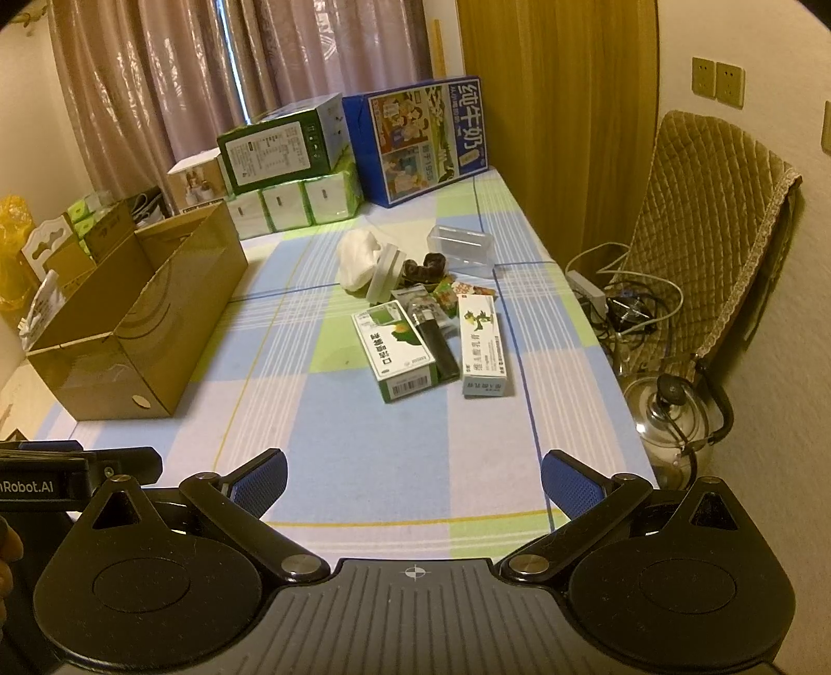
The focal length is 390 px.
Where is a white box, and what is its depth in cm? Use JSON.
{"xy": [483, 354], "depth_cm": 35.8}
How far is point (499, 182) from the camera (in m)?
0.750
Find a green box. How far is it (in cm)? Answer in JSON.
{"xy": [298, 142], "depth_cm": 59.0}
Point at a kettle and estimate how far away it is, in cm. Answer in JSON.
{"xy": [670, 416], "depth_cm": 46.0}
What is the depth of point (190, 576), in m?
0.047
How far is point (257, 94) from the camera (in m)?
1.285
